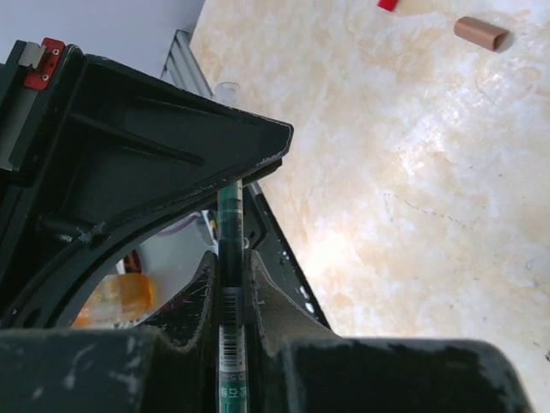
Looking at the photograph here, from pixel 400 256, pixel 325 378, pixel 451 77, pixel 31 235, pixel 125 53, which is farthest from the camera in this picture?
pixel 125 53

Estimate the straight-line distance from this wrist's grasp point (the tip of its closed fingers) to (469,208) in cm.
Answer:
18.4

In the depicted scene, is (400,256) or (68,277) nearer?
(68,277)

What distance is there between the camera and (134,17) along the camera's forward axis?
1.878ft

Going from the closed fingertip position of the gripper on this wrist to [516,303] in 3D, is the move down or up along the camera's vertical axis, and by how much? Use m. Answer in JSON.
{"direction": "down", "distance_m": 0.038}

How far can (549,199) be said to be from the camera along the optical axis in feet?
0.736

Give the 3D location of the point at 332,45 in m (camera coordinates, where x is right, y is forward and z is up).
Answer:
(0.052, 0.351, 0.150)

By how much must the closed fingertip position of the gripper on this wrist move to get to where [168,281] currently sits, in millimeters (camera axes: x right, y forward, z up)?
(-181, 520, -117)

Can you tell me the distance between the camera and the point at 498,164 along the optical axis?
0.244 meters

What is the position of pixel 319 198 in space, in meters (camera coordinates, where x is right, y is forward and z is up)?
(0.042, 0.370, 0.008)

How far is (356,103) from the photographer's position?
13.05 inches

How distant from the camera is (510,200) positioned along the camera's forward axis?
0.240 metres

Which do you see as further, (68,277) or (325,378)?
(68,277)

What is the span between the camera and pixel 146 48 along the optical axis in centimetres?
62.2

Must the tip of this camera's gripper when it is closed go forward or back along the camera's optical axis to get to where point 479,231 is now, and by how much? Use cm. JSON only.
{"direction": "forward", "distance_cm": 10.7}

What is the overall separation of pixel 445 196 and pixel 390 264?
0.231 feet

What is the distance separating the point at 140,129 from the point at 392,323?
0.257m

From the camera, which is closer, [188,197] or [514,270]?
[188,197]

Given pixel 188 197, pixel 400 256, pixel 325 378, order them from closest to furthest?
pixel 325 378
pixel 188 197
pixel 400 256

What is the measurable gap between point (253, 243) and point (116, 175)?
321mm

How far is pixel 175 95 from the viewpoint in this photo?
13.7 centimetres

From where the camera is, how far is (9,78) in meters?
0.112

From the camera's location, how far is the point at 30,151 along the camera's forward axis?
11.3 centimetres

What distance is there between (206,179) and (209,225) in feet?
1.360

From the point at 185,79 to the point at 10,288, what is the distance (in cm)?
54.6

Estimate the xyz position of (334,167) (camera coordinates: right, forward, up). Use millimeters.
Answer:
(55, 352, 36)

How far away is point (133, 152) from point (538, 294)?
9.44 inches
